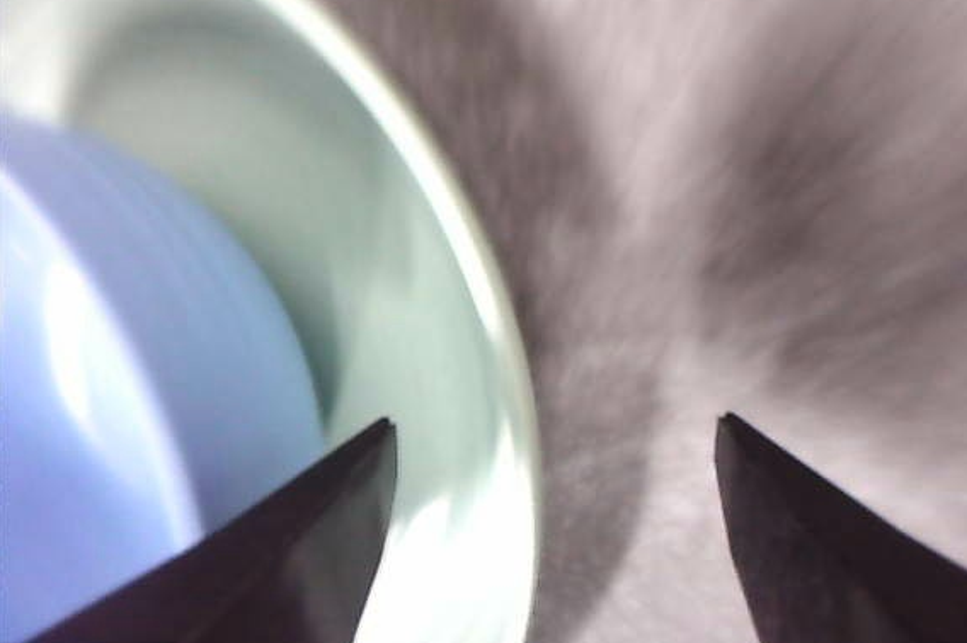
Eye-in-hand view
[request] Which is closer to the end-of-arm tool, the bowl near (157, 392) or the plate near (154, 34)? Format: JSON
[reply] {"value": "bowl"}
